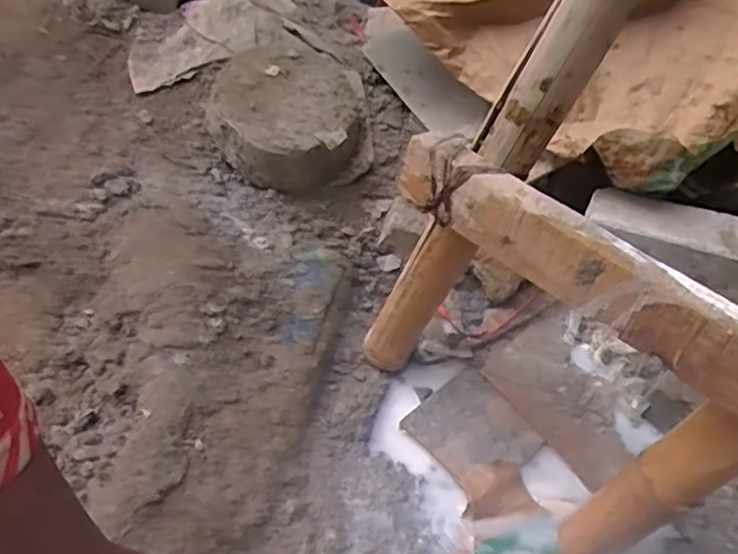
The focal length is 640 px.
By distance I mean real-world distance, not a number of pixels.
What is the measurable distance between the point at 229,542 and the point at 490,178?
0.406m

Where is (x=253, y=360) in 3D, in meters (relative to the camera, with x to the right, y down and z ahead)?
(-0.127, 0.091, 0.705)

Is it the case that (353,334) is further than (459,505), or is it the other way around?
(353,334)

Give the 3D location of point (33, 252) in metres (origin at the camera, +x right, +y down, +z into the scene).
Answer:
(-0.428, -0.031, 0.821)

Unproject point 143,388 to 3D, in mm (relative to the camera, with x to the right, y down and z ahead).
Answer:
(-231, 114, 659)

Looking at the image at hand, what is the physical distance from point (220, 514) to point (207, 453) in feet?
0.187

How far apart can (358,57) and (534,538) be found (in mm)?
751

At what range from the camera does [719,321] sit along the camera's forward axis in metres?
0.431

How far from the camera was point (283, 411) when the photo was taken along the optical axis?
68.3cm

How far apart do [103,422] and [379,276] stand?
0.367 meters

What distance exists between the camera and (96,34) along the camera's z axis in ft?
3.354

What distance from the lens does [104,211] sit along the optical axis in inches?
32.26

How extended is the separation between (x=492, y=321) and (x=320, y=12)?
0.608 metres

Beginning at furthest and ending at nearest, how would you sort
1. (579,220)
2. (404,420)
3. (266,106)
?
(266,106) > (404,420) > (579,220)

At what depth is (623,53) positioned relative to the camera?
799 millimetres

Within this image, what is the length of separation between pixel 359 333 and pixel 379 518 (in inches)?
8.60

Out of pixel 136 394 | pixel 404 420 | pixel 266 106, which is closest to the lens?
pixel 136 394

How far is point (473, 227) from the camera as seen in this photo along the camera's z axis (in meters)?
0.539

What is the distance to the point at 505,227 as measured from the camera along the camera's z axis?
515 mm

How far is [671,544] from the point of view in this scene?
682mm

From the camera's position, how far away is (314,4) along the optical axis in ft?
3.488

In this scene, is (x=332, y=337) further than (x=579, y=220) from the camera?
Yes

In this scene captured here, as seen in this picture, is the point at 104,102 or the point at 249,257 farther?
the point at 104,102
